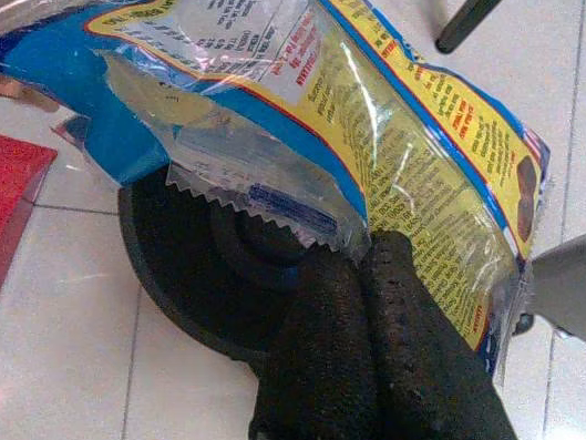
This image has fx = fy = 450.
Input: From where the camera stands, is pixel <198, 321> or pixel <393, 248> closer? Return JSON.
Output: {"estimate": "pixel <393, 248>"}
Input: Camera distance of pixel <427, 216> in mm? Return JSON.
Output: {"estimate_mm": 114}
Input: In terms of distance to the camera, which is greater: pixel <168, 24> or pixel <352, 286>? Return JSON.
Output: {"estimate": "pixel <168, 24>"}
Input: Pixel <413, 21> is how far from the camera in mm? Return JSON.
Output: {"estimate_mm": 612}
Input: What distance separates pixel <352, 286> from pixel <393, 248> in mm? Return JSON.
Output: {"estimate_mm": 21}
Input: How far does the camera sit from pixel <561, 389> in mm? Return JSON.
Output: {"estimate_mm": 602}
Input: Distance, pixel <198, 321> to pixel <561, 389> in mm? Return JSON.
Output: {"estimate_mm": 534}
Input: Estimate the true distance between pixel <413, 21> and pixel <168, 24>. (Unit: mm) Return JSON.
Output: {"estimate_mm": 581}
